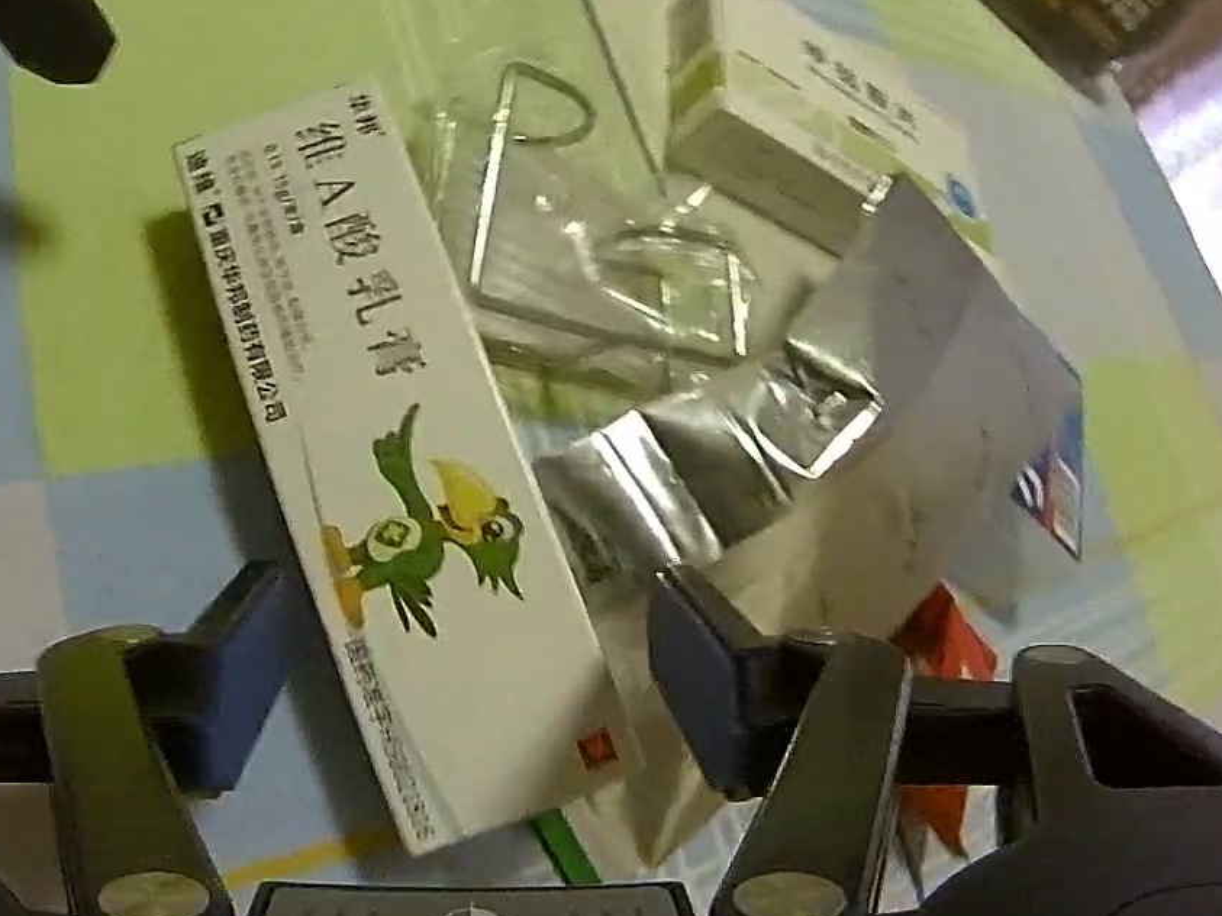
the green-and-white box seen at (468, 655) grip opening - 3.5 cm
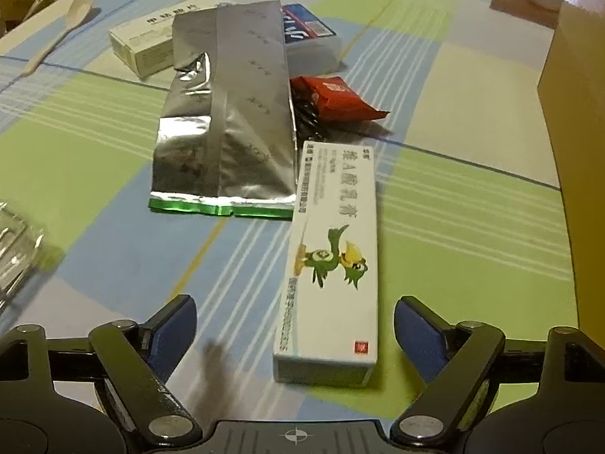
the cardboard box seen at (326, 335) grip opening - 3.8 cm
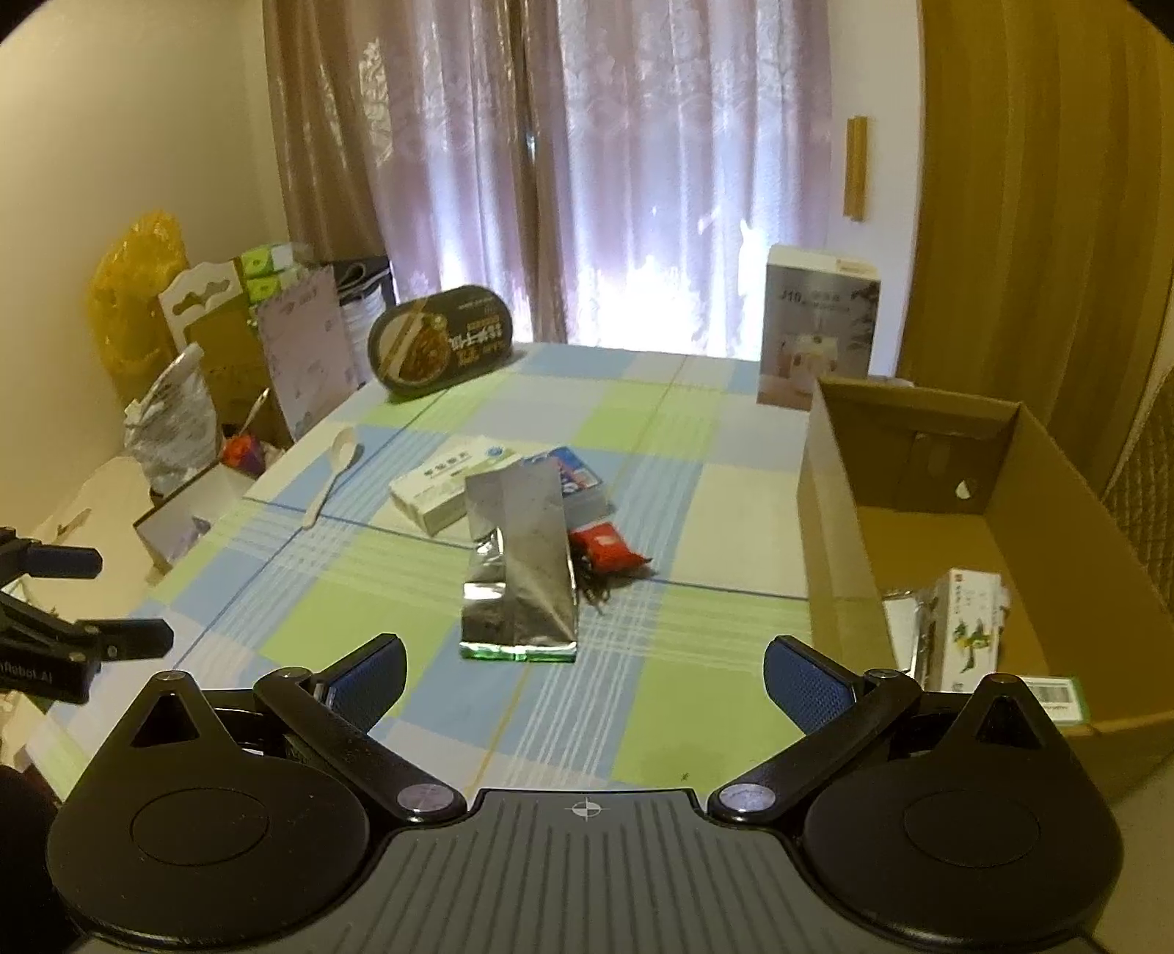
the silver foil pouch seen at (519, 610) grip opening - 7.5 cm
